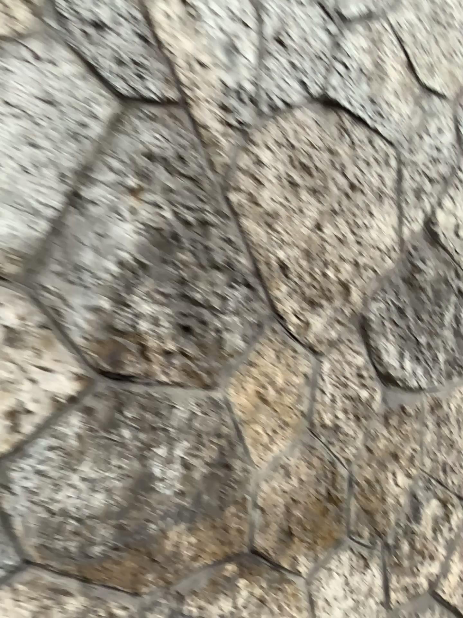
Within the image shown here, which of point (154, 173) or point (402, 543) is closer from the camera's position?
point (154, 173)

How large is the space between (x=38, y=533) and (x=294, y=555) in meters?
0.60

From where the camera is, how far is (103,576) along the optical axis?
1.04 meters

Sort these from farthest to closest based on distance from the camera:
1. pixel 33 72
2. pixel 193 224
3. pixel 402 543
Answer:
pixel 402 543, pixel 193 224, pixel 33 72

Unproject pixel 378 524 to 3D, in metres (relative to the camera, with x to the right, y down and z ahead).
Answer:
(0.39, 0.59, 1.38)

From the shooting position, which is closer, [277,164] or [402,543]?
[277,164]

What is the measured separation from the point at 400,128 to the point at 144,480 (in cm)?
114

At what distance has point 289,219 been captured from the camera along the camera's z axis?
1.27m

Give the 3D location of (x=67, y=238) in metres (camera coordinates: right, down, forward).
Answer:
(-0.32, -0.12, 1.02)

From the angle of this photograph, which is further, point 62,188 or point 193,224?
point 193,224

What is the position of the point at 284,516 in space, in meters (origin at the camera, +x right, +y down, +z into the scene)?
(0.13, 0.51, 1.23)

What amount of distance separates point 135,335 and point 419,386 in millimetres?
840

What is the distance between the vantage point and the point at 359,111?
138 cm

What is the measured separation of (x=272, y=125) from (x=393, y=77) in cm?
45

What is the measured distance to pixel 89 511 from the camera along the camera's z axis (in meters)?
1.03

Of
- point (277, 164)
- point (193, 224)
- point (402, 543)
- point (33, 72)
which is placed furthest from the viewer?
point (402, 543)

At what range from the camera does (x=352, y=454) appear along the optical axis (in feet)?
4.40

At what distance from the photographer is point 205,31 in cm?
117

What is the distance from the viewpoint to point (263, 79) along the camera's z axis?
1.24 meters

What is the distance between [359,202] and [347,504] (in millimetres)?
786

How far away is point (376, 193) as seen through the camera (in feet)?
4.60

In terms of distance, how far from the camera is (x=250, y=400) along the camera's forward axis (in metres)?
1.20

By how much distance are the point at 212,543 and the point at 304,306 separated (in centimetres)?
59
